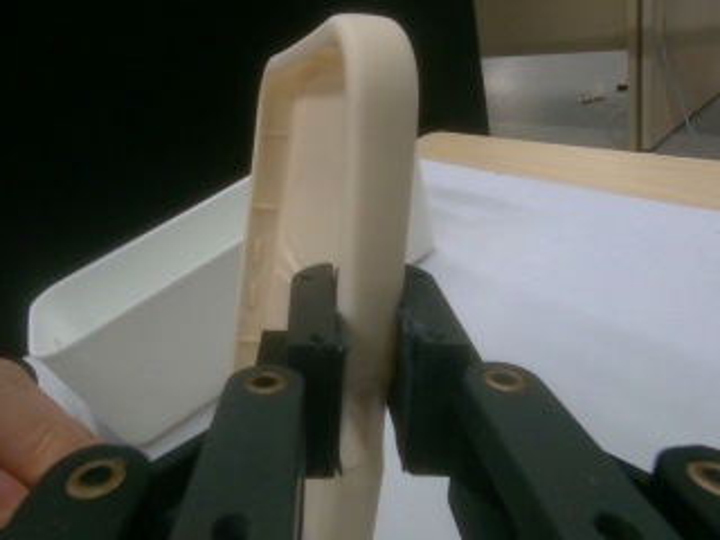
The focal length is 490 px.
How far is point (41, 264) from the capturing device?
77.1 cm

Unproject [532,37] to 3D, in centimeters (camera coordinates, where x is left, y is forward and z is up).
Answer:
(-56.4, 167.0, 77.1)

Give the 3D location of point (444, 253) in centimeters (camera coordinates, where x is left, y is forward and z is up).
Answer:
(-6.2, 37.7, 1.3)

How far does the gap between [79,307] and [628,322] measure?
342 mm

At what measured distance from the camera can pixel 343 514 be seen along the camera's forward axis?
8.9 centimetres

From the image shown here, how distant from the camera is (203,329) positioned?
29.0 centimetres

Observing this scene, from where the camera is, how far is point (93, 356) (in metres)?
0.260

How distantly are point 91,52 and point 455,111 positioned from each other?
3.004 ft

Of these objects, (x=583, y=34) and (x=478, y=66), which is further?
(x=583, y=34)

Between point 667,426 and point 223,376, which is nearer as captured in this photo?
point 667,426

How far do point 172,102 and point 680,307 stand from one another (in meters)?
0.819

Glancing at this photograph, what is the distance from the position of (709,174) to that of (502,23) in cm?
153.4

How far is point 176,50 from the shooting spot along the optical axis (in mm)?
823

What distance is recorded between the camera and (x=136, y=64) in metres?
0.787

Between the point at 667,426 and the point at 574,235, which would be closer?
the point at 667,426

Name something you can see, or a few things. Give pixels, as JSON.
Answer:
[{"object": "bin", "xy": [129, 304]}, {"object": "case", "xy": [345, 169]}]

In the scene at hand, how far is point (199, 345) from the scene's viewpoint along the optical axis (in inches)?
11.53

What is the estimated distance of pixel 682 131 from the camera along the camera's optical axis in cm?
166.8
